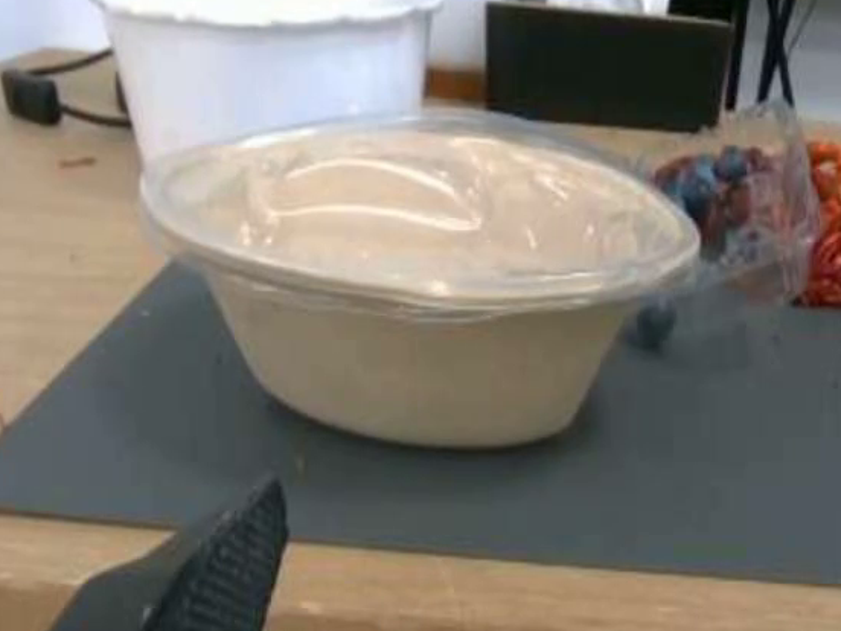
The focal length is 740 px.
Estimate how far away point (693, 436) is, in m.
0.309
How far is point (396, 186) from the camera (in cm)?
33.2
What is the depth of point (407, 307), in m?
0.224
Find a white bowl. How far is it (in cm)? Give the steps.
Location: (224, 52)
Edge pixels: (119, 69), (435, 9)
Span in pixels = sqrt((435 - 119)**2 + (69 - 9)**2) = 322 px
Real span ~ 19.7 cm
Depth = focal length * real span / span in pixels = 740 * 19.7 / 322 = 45.3 cm
